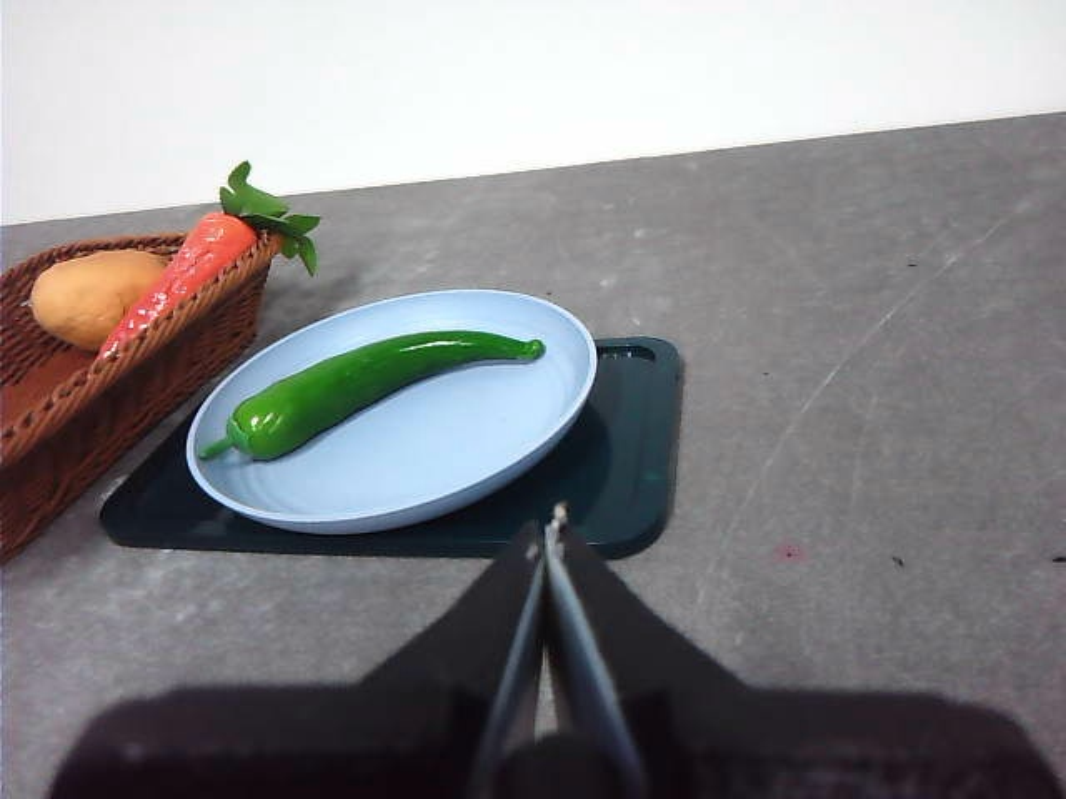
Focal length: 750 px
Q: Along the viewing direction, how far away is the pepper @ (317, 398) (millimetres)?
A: 370 mm
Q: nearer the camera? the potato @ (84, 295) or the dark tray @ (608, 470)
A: the dark tray
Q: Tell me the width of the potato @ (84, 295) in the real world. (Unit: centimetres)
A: 6.5 cm
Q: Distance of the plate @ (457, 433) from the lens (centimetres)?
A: 36.5 cm
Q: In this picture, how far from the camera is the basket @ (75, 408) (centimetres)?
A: 34.0 cm
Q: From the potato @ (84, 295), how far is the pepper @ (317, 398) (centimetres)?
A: 19.2 cm
